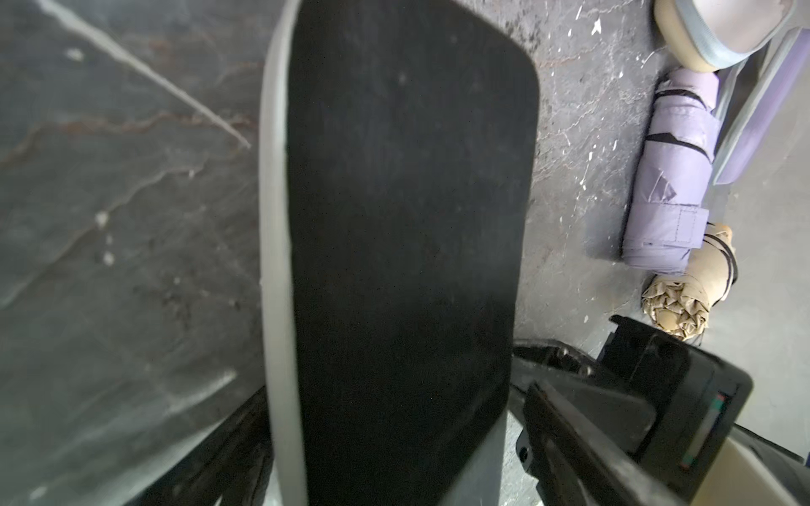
The beige umbrella @ (679, 299) sits 34.6 cm from the gripper's fingertips.
With respect to the gripper tips, the lateral displacement of the lavender umbrella @ (668, 218) is 21.3 cm to the right.
The estimated depth of the lavender umbrella @ (668, 218) from the camera is 22.8 cm.
